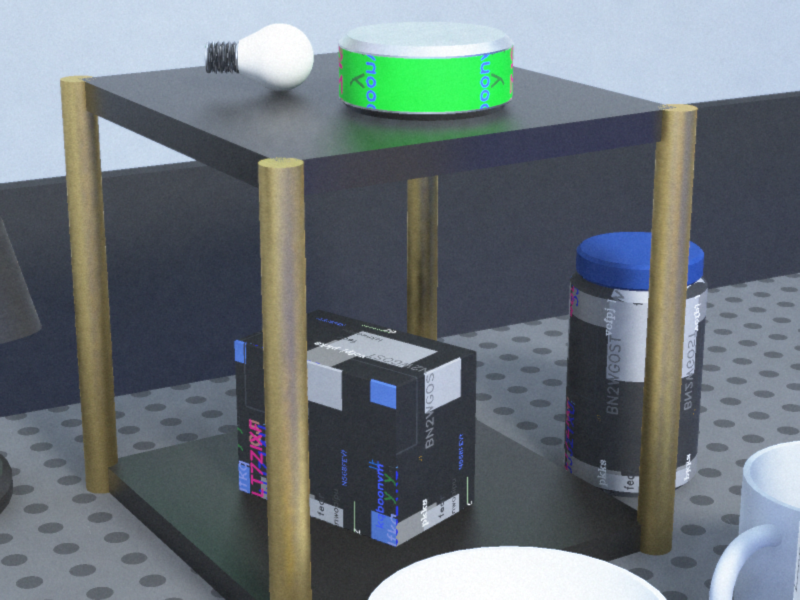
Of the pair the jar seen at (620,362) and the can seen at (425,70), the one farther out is the jar.
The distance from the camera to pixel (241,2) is 3697 mm.
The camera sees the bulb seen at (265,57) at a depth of 818 mm.
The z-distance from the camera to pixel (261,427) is 879 mm.
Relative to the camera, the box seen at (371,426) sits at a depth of 827 mm.
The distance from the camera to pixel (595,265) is 900 mm.
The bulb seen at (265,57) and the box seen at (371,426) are 193 mm apart.
